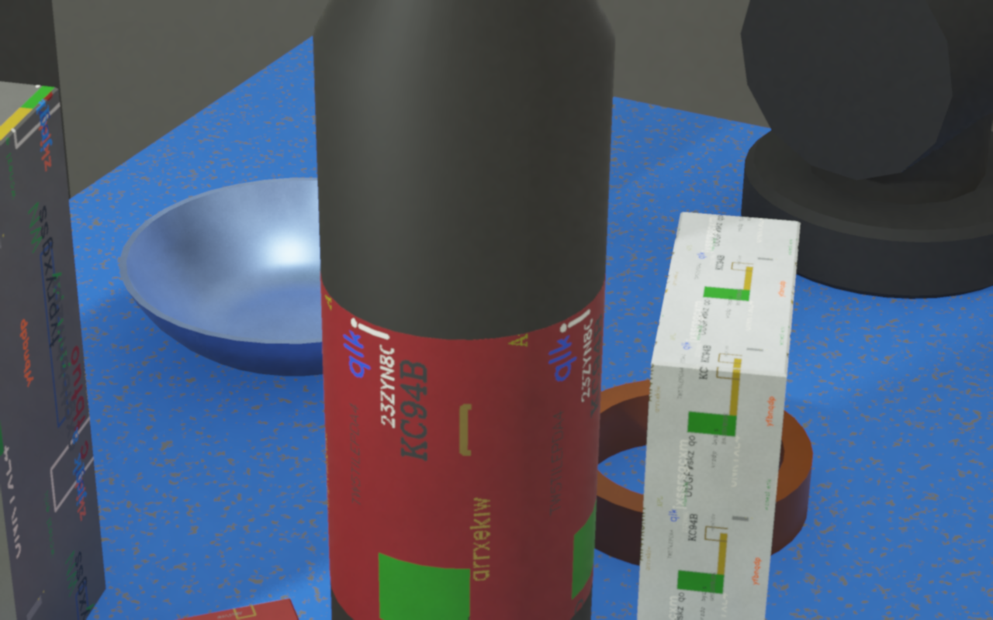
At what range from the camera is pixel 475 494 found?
2.149 ft

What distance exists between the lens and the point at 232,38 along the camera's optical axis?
349.6 centimetres

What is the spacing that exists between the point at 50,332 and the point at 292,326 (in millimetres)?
244

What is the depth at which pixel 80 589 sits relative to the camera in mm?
751

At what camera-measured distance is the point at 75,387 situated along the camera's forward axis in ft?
2.377

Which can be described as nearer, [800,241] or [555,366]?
[555,366]

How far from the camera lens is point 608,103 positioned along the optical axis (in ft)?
2.050

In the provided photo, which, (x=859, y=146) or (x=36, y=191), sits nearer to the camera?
(x=36, y=191)

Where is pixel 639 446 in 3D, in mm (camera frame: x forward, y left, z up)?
(863, -57, -54)

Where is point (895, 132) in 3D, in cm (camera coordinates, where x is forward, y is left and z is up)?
(93.5, -17.3, 7.7)

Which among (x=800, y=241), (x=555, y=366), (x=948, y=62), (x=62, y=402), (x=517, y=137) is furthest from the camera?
(x=800, y=241)

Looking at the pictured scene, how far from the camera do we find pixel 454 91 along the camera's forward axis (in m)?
0.590

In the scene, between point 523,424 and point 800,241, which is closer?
point 523,424

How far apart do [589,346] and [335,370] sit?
7.8cm

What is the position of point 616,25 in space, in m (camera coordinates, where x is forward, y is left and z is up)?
(3.562, -0.198, 0.469)

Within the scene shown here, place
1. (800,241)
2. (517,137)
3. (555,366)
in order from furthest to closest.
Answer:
(800,241) → (555,366) → (517,137)

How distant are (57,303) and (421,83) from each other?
174mm

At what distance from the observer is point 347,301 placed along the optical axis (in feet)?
2.100

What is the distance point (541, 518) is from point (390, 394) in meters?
0.065

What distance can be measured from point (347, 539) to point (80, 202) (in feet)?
1.350

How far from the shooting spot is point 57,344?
2.311ft

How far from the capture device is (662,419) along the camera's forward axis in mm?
590

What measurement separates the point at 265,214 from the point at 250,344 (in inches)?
5.34
